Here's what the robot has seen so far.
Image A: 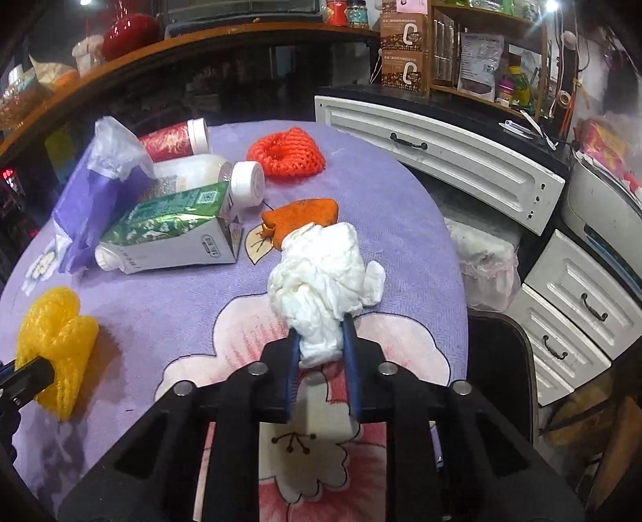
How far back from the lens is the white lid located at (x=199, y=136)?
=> Measured from the camera, the white lid located at (x=199, y=136) is 8.6 in away.
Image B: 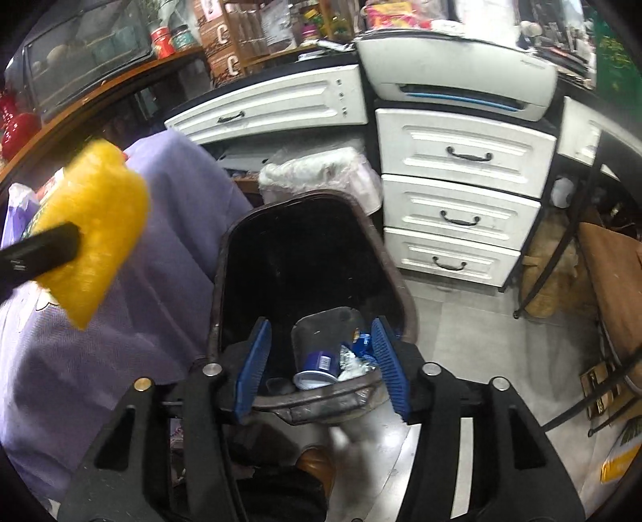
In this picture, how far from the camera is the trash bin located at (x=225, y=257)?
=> From the lens, the trash bin located at (x=225, y=257) is about 12.3 in away.
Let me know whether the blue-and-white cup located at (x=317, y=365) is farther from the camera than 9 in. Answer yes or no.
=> yes
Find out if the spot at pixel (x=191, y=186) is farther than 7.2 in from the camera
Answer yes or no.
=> yes
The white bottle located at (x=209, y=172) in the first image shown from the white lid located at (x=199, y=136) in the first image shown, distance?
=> From the white bottle located at (x=209, y=172) in the first image shown to the white lid located at (x=199, y=136) in the first image shown it is 3.6 in.
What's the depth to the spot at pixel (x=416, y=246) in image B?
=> In camera coordinates, the spot at pixel (x=416, y=246) in image B has a depth of 27.0 in.
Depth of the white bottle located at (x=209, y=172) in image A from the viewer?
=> The white bottle located at (x=209, y=172) in image A appears at a camera distance of 6.7 in.
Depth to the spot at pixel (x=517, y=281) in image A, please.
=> Looking through the camera, the spot at pixel (x=517, y=281) in image A is about 18.1 in away.
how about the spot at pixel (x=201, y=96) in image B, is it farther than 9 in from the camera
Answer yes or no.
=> yes
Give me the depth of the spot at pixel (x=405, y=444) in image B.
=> The spot at pixel (x=405, y=444) in image B lies at roughly 19.6 in from the camera.
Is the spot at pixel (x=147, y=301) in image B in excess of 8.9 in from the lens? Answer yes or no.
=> no
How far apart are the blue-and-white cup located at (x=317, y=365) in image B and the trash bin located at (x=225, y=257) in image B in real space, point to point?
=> The 3D distance between the blue-and-white cup located at (x=317, y=365) in image B and the trash bin located at (x=225, y=257) in image B comes to 9.6 in.
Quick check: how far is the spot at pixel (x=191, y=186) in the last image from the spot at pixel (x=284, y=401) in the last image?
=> The real-world distance between the spot at pixel (x=191, y=186) in the last image and the spot at pixel (x=284, y=401) in the last image is approximately 10.0 in.
